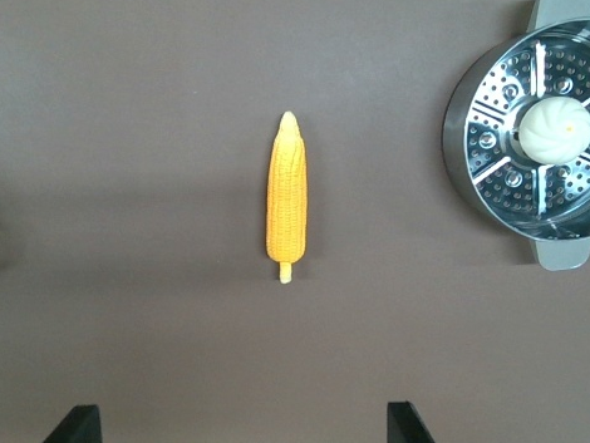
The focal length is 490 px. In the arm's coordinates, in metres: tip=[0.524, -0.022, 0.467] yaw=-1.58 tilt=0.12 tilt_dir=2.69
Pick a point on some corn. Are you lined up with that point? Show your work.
Corn: pixel (288, 188)
Where the gripper would land: (283, 206)
Offset right in the picture ~ 0.006 m
Offset up in the picture ~ 0.021 m
Picture right, in the arm's axes = (cos(yaw), sin(yaw)) = (cos(-1.58), sin(-1.58)) = (-0.009, -1.000)
Picture up, in the arm's axes = (-sin(yaw), cos(yaw)) = (1.000, -0.009)
Move = offset right * picture right + offset up * picture up = 0.006 * (-0.009, -1.000) + 0.021 * (1.000, -0.009) = (0.021, -0.006) m
Goal = tip + move = (0.524, -0.022) + (0.021, -0.006) = (0.545, -0.028) m
Length of the move = sqrt(0.021**2 + (-0.006)**2) = 0.022 m
Lined up (within 0.02 m)? 0.022 >= 0.02, so no
